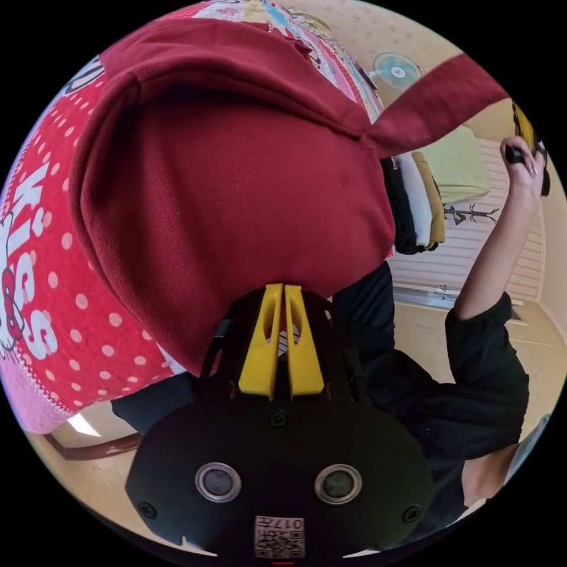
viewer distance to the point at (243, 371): 6.8cm
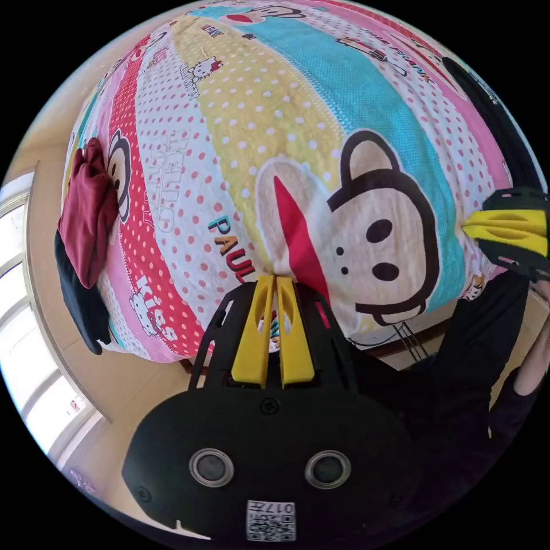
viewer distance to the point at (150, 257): 16.7cm
